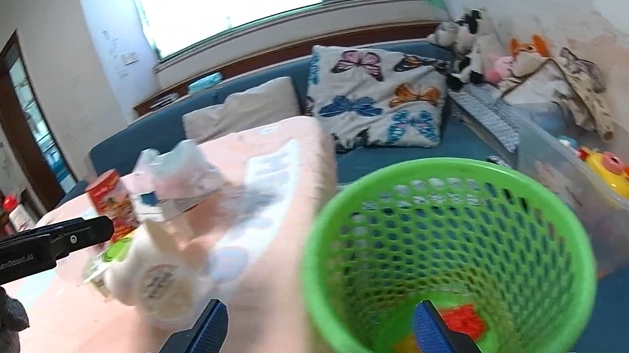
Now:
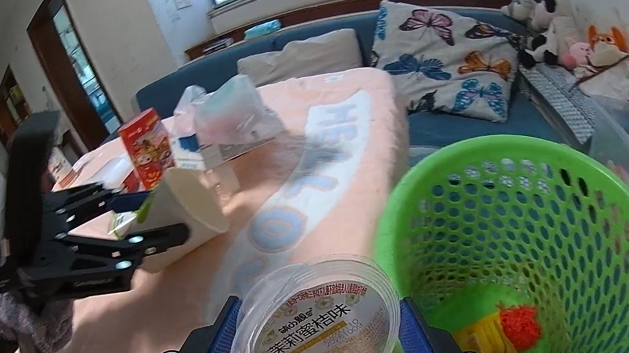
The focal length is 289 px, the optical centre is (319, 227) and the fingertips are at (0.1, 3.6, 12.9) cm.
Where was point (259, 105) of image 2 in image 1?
[204, 163]
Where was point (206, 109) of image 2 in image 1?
[161, 169]
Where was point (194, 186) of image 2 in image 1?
[156, 235]
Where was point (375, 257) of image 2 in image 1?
[303, 279]
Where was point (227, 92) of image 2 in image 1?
[177, 153]
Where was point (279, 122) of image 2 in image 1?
[221, 176]
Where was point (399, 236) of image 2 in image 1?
[323, 259]
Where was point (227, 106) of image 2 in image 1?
[178, 166]
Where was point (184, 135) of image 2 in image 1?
[145, 192]
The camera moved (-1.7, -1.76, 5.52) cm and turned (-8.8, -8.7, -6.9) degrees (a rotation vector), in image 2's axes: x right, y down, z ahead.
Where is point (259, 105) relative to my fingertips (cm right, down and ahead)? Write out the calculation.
Match in image 1: (204, 163)
Lens distortion: small
With the camera's turn undone = (204, 163) rotated by (8.8, 8.7, 6.9) degrees = (259, 108)
Disparity in y = 108 - 105 = 3 px, too small to triangulate
Depth ≈ 24.0 cm
Right of the camera ≈ -5.4 cm
Down from the camera ≈ -11.0 cm
Offset = (right, down, depth) - fingertips = (-5.4, -11.0, 24.0) - (0.1, 3.6, 12.9) = (-5.5, -14.6, 11.1) cm
Between the fingers? no
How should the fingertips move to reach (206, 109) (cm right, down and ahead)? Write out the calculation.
Match in image 1: (161, 169)
Lens distortion: too large to triangulate
Depth ≈ 22.0 cm
Right of the camera ≈ -9.8 cm
Down from the camera ≈ -10.2 cm
Offset = (right, down, depth) - fingertips = (-9.8, -10.2, 22.0) - (0.1, 3.6, 12.9) = (-9.9, -13.8, 9.1) cm
Between the fingers? no
